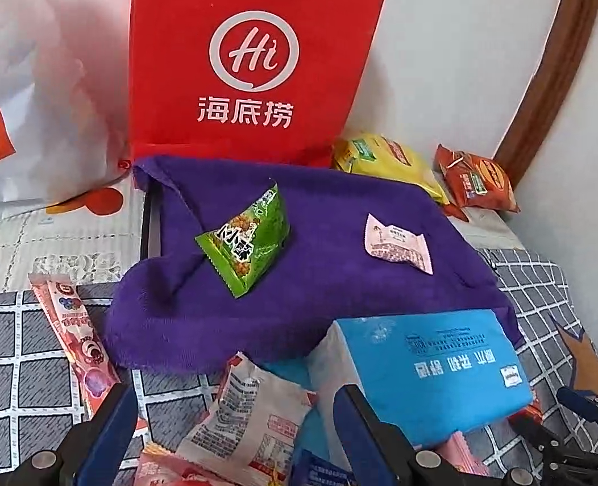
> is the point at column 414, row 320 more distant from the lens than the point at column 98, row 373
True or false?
true
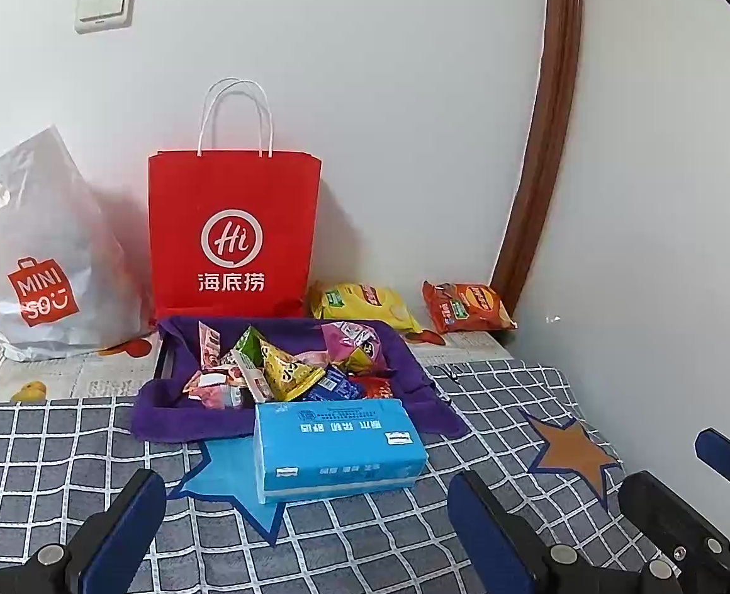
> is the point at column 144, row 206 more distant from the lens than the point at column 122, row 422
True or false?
true
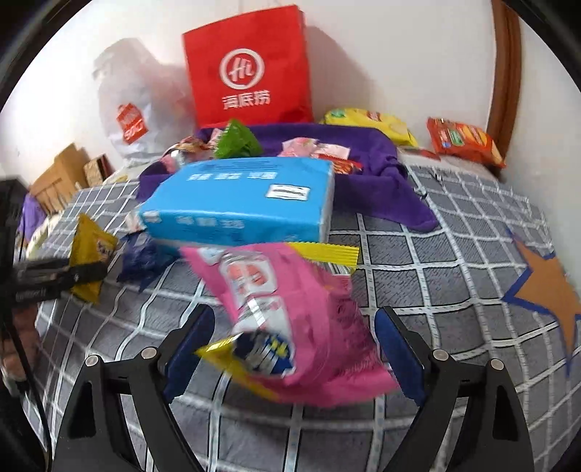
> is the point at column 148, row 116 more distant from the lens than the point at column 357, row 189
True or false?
true
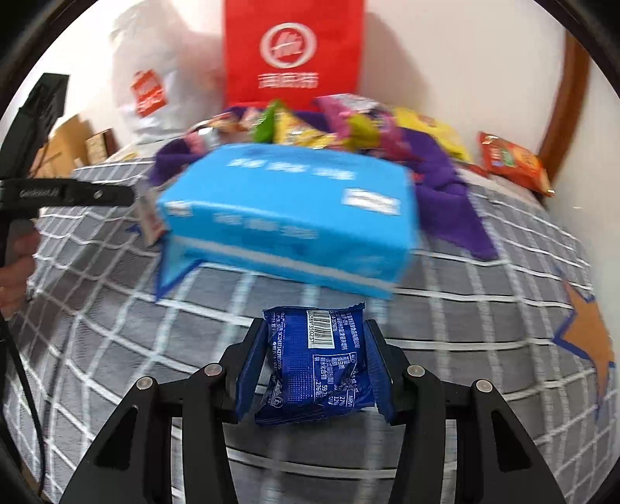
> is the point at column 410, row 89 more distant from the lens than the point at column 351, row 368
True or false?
true
